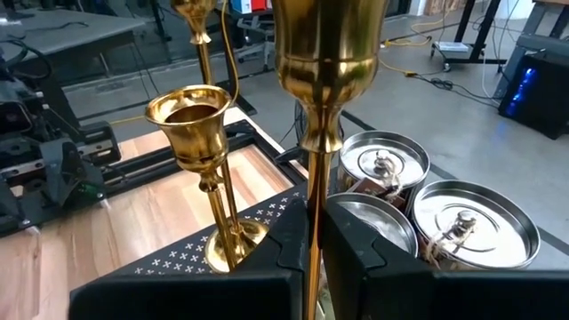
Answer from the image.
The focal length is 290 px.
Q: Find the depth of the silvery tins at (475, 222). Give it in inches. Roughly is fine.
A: 8 inches
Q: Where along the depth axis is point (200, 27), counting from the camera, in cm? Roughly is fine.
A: 15 centimetres
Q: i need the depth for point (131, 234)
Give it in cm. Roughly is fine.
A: 46 centimetres
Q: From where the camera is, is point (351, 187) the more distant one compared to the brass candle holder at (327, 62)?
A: Yes
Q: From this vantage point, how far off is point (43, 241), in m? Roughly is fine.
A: 0.45 metres
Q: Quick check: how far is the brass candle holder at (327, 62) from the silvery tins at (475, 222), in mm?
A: 182 millimetres
